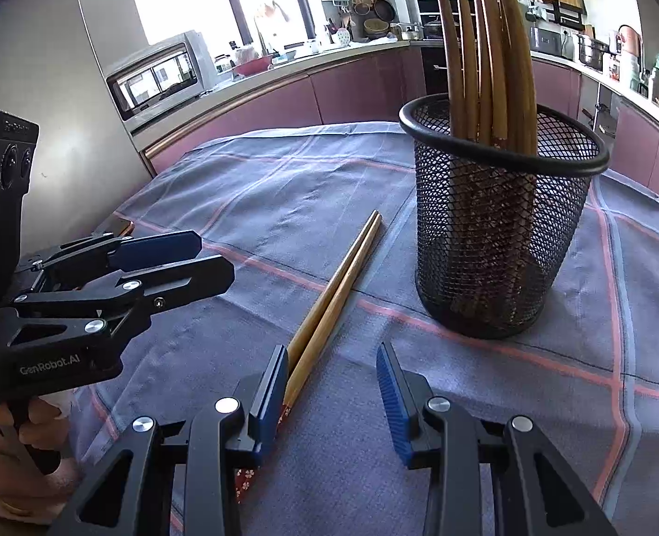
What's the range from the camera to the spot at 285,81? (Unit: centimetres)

It's 85.0 centimetres away.

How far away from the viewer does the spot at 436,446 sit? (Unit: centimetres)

The spot at 436,446 sits about 6.2 centimetres away.

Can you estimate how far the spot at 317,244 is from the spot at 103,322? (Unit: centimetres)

The distance is about 15.1 centimetres.

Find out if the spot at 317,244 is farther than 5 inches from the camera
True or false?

True

